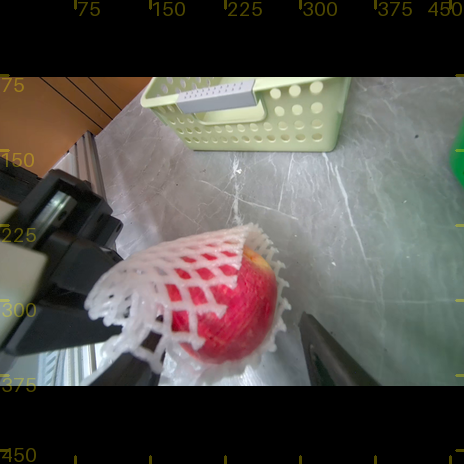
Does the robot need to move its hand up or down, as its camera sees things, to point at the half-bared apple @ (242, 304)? up
